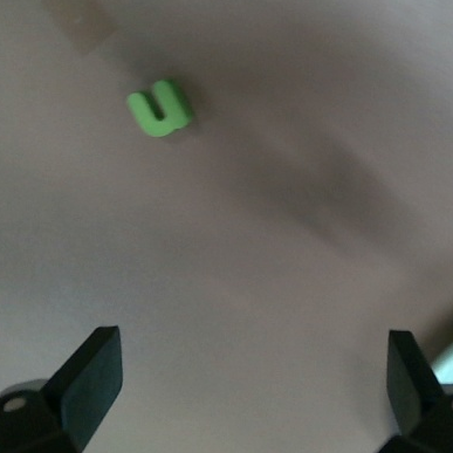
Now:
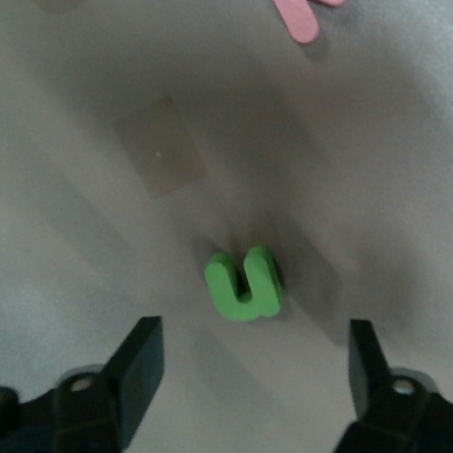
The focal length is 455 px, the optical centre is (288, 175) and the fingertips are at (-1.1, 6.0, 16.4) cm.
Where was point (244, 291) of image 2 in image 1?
[162, 115]
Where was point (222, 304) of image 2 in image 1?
[146, 125]
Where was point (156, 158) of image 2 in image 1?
[78, 23]
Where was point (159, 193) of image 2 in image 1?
[87, 50]
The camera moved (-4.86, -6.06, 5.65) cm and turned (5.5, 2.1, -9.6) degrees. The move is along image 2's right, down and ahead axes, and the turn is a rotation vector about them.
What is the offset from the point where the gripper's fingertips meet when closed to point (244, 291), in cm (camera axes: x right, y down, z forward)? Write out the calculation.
In image 1: (162, 115)
Lens distortion: small
Corrected for the turn = (162, 115) rotated by (-5.5, -2.1, 9.6) degrees = (153, 137)
Parallax in y = 137 - 291 = -154 px
Pixels from centre = 137 - 175 = -38 px
Depth = (focal length * move down - pixels from centre * move ahead) / parallax = (455 * (-6.06) - (-38) * 5.65) / (-154) = (-2757.3 - (-214.7)) / (-154) = -2542.6 / (-154) = 16.5 cm
Right of the camera = (x - centre x) * depth / focal length = (244 - 288) * 16.5 / 455 = -1.6 cm
Down from the camera = (y - centre y) * depth / focal length = (291 - 175) * 16.5 / 455 = 4.2 cm
Offset = (right, down, depth) - fingertips = (-1.6, 4.2, 16.5) - (-1.1, 6.0, 16.4) = (-0.5, -1.8, 0.1) cm
Would closing now pinch that exact spot? maybe
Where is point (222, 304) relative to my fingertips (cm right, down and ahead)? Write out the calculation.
In image 1: (146, 125)
Lens distortion: small
Corrected for the turn = (146, 125) rotated by (-5.5, -2.1, 9.6) degrees = (136, 144)
Parallax in y = 144 - 304 = -160 px
Pixels from centre = 144 - 175 = -31 px
Depth = (focal length * move down - pixels from centre * move ahead) / parallax = (455 * (-6.06) - (-31) * 5.65) / (-160) = (-2757.3 - (-175.15)) / (-160) = -2582.15 / (-160) = 16.1 cm
Right of the camera = (x - centre x) * depth / focal length = (222 - 288) * 16.1 / 455 = -2.3 cm
Down from the camera = (y - centre y) * depth / focal length = (304 - 175) * 16.1 / 455 = 4.6 cm
Offset = (right, down, depth) - fingertips = (-2.3, 4.6, 16.1) - (-1.1, 6.0, 16.4) = (-1.2, -1.4, -0.3) cm
Would closing now pinch that exact spot? maybe
